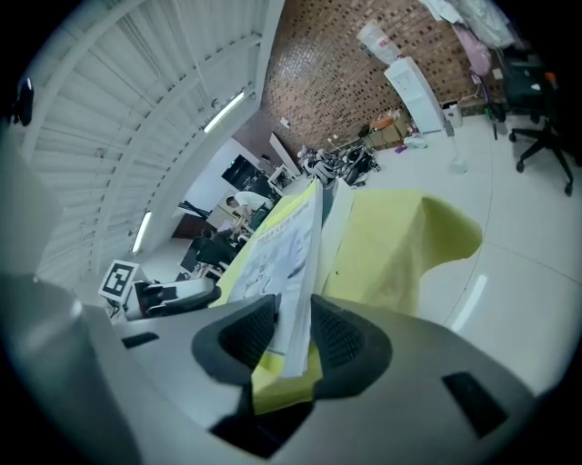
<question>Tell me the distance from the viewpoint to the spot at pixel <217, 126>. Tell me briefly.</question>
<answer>Roughly 2.84 meters from the viewpoint.</answer>
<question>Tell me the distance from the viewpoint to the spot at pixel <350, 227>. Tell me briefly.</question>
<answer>Roughly 0.19 meters from the viewpoint.</answer>
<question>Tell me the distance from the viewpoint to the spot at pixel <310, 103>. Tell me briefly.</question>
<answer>Roughly 2.17 meters from the viewpoint.</answer>
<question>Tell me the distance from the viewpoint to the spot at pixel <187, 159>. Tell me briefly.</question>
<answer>Roughly 2.80 meters from the viewpoint.</answer>
